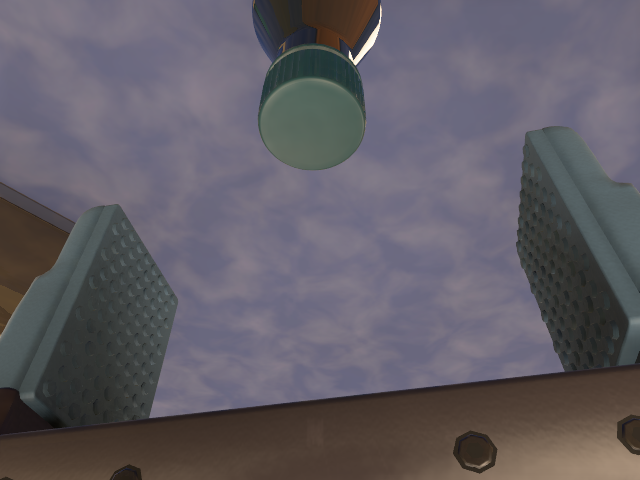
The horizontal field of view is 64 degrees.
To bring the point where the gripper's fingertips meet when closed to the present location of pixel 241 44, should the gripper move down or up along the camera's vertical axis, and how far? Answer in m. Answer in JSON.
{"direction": "up", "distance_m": 0.119}

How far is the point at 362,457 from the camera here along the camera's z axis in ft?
0.200

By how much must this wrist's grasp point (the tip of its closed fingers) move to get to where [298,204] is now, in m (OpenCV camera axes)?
(-0.019, -0.025, 0.282)

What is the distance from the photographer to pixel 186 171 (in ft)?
1.286

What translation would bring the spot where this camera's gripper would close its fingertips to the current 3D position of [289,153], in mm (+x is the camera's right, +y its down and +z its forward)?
(-11, -22, 21)

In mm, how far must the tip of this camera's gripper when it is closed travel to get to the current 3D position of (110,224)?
52

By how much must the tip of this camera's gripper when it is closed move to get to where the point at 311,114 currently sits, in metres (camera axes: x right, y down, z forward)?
(-0.004, -0.032, 0.012)

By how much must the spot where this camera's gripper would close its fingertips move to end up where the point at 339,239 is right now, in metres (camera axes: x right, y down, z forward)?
(0.015, 0.003, 0.308)

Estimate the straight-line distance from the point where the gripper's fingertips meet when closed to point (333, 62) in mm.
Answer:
48

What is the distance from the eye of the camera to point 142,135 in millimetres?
370

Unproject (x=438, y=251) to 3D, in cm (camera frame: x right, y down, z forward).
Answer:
(10.3, 1.0, 44.8)

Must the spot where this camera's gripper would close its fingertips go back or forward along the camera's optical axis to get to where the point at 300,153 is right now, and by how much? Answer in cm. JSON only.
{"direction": "forward", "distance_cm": 2.1}

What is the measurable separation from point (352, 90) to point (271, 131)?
0.026m

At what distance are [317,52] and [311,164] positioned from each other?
0.104 feet

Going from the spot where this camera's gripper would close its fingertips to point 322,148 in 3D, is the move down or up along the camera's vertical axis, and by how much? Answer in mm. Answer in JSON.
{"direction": "up", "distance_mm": 24}

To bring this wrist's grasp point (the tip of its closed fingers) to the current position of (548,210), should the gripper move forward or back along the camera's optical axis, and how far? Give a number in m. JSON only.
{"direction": "back", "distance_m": 0.029}

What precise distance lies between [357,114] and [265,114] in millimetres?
26

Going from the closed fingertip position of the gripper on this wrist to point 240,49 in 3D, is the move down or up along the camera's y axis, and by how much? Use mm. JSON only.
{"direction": "up", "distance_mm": 117}

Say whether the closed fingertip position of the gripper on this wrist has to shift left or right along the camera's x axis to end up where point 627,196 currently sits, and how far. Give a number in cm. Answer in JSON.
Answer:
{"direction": "right", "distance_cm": 5.3}

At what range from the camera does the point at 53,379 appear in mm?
93
